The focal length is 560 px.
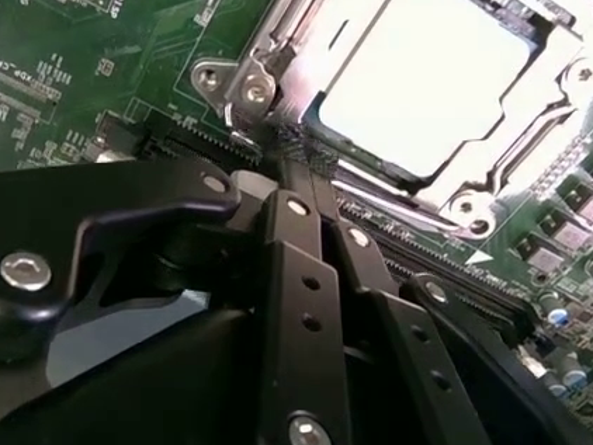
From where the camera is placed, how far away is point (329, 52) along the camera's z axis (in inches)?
5.44

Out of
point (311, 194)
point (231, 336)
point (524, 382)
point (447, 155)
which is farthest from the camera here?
point (447, 155)

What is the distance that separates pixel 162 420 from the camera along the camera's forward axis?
0.065 meters

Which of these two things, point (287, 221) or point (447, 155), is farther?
point (447, 155)

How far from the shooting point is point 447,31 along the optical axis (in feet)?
0.444

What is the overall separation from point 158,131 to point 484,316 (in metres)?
0.123

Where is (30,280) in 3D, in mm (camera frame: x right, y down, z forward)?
(-34, 7, 69)

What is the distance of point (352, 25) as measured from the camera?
13.5cm

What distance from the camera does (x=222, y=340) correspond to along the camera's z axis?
0.082 metres

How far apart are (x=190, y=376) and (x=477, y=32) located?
0.108 metres

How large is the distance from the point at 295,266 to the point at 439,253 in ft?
0.323

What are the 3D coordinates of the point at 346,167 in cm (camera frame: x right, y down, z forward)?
(1.4, -1.5, 15.8)

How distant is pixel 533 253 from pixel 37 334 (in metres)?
0.150

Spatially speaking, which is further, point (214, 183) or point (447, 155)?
point (447, 155)

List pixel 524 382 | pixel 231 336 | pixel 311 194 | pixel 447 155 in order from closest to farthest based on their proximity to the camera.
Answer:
pixel 231 336
pixel 524 382
pixel 311 194
pixel 447 155

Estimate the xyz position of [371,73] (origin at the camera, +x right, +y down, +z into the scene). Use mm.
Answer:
(19, -37, 140)

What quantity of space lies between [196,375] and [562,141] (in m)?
0.130

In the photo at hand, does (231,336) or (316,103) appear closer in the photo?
(231,336)

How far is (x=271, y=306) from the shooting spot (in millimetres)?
83

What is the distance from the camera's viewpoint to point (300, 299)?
0.286 ft

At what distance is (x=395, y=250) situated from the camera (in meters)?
0.177

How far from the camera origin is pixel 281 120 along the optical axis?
0.148m
